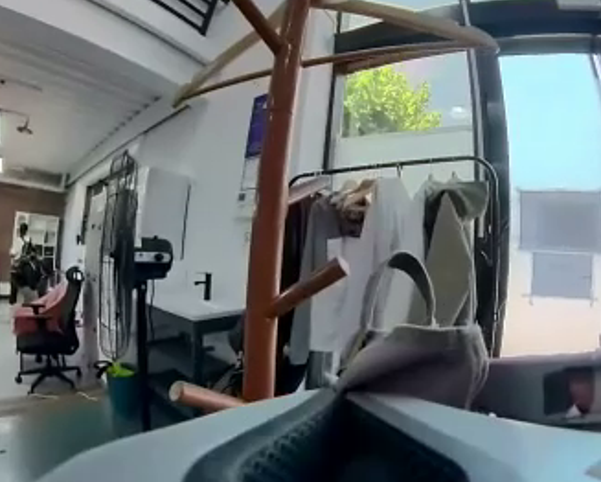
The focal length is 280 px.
I'm wondering how far pixel (495,302) is from pixel (175,203). In m, please. Digits only.
2.15
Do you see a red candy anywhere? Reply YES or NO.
NO
Which is further off, pixel (265,92) or the rack at (271,177)?
pixel (265,92)
